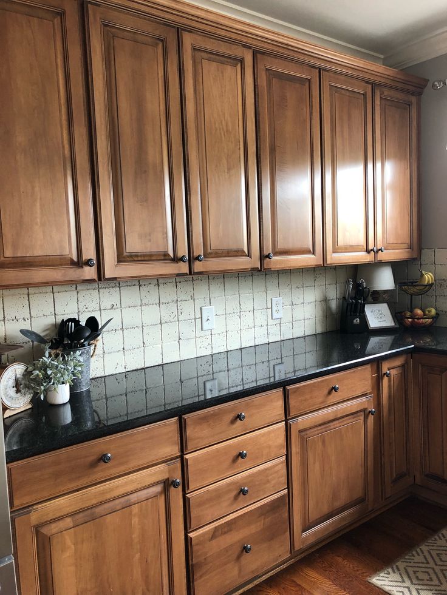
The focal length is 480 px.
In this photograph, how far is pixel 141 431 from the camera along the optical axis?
5.31 feet

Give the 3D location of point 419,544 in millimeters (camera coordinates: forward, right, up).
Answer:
(2309, 940, -1186)

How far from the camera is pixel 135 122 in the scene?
184cm

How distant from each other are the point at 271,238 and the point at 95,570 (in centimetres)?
152

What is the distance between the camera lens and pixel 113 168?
1796mm

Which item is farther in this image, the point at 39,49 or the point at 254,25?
the point at 254,25

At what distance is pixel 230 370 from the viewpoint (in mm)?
2160

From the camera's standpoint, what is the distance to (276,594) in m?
2.02

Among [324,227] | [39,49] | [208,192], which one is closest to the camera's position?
[39,49]

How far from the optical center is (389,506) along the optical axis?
2.59 m

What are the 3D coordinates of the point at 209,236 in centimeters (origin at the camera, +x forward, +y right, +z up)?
(206, -6, 26)

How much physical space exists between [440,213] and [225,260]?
1.63 meters

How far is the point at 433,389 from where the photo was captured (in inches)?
99.4

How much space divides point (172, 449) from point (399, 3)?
7.96 ft

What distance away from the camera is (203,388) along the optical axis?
1.91m

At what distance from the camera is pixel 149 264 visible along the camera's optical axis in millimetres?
1907

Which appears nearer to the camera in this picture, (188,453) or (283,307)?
(188,453)

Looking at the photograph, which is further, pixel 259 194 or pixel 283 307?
pixel 283 307

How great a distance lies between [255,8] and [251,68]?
567 mm

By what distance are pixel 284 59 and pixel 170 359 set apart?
5.03 ft

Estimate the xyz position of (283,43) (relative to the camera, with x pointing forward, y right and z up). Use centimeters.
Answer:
(225, 28, 119)

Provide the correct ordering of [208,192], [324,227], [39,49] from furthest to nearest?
[324,227], [208,192], [39,49]

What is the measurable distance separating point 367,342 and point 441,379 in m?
0.41
